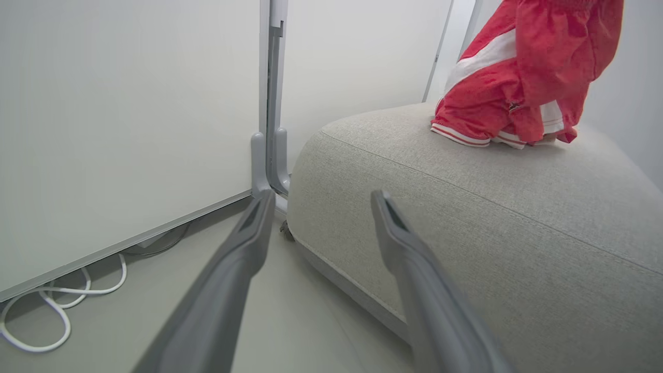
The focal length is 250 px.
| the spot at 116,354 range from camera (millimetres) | 382 |
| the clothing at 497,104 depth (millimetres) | 334 |
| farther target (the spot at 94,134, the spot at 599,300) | spot at 94,134 |
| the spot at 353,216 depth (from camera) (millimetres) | 383 |
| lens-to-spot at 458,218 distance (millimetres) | 291 |
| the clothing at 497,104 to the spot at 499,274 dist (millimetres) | 217 |
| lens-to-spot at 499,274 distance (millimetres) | 268 |
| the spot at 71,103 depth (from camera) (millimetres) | 349 |
